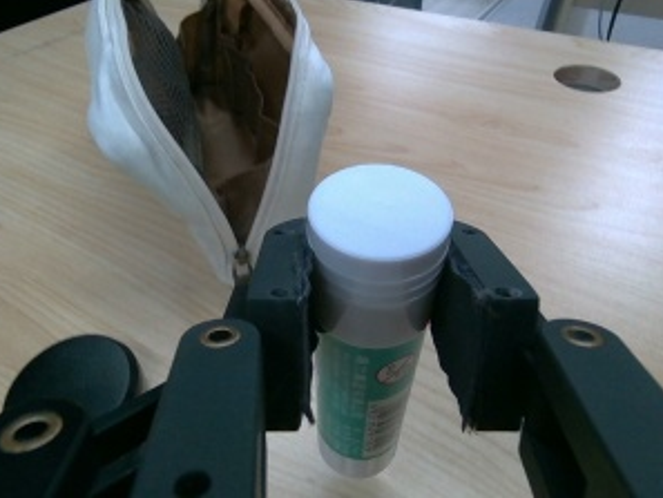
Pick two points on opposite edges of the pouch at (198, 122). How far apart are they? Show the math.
True size ≈ 9.0 cm
Edges: (88, 122), (327, 122)
Size in pixels = 327 − 88 = 239 px
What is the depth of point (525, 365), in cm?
7.5
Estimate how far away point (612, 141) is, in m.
0.319
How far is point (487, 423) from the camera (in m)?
0.080
